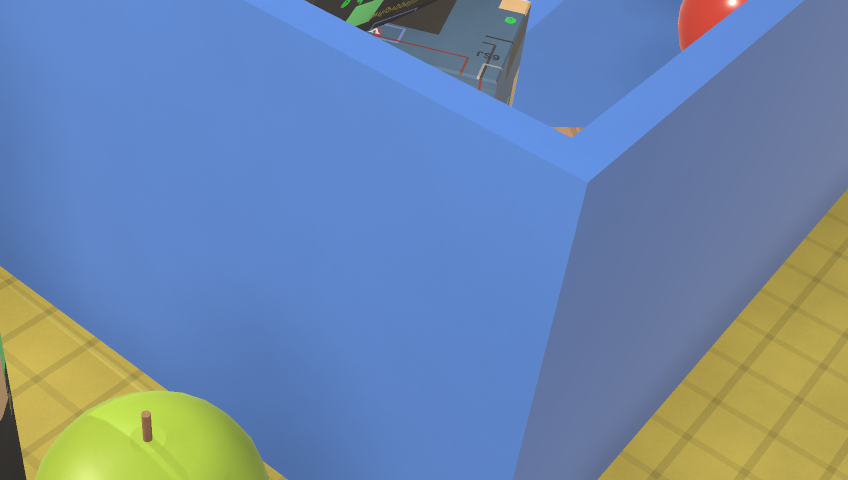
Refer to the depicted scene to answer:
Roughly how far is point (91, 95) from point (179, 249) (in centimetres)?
5.3

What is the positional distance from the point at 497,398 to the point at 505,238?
5.1 cm

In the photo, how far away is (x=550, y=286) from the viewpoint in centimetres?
27.0

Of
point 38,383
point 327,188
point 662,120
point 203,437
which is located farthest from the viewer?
point 38,383

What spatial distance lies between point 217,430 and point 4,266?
162mm

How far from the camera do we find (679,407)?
0.434m

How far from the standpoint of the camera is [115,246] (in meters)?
0.387

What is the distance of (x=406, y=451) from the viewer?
339 millimetres

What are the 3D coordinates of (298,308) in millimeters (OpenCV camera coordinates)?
(-36, 20, 338)

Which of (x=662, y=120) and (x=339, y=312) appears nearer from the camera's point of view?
(x=662, y=120)

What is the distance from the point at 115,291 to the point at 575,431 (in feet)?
0.540

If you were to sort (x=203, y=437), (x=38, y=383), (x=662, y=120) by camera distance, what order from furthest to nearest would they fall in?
(x=38, y=383)
(x=203, y=437)
(x=662, y=120)

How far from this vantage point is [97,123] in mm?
358

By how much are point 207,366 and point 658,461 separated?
15.9 cm

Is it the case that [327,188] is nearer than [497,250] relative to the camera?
No

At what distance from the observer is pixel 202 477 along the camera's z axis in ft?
1.037

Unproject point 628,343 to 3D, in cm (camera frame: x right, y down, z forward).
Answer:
(6.0, 3.0, 34.6)

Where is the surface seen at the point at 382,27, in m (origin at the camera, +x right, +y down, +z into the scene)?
(-0.016, -0.082, 0.454)

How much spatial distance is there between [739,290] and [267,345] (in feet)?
0.629

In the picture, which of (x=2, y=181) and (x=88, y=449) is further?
(x=2, y=181)

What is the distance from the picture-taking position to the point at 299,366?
35.2cm

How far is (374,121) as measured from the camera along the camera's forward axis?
28.0cm

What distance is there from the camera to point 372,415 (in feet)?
1.118
